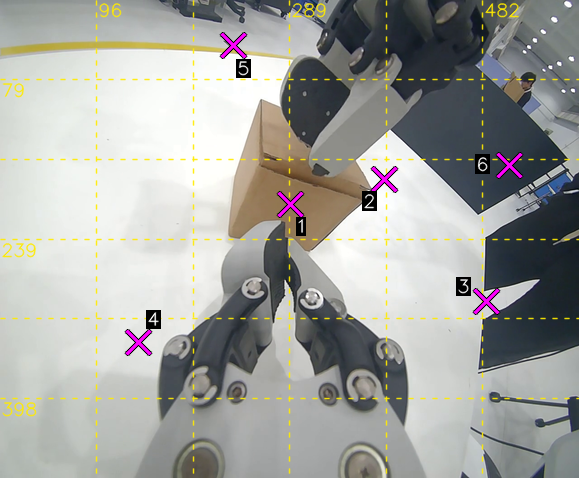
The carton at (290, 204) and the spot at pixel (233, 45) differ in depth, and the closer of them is the carton at (290, 204).
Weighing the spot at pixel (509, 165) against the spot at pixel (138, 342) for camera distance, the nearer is the spot at pixel (138, 342).
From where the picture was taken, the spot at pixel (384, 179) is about 14.6 inches away.
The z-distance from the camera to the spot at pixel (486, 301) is 65.9 inches.
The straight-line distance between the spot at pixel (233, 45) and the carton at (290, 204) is 111.1 inches.
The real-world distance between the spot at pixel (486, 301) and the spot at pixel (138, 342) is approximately 94.0 inches.
